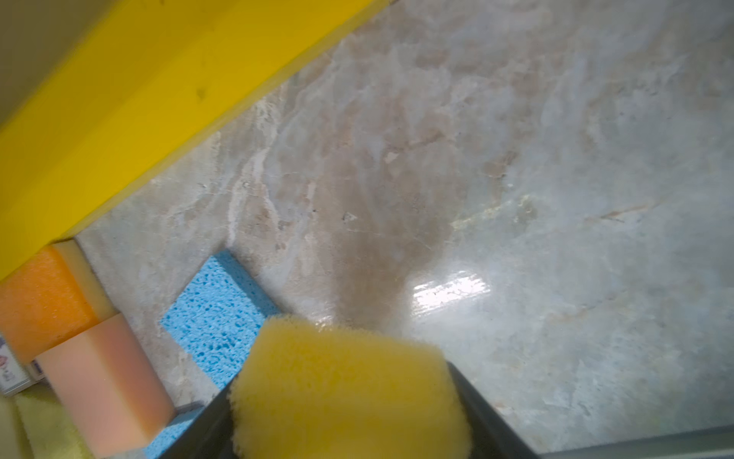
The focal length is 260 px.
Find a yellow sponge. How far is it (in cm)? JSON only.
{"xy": [353, 416], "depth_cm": 6.8}
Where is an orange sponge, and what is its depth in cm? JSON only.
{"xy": [54, 301], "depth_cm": 21.4}
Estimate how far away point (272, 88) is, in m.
0.157
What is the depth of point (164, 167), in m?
0.186
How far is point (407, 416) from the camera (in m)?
0.068
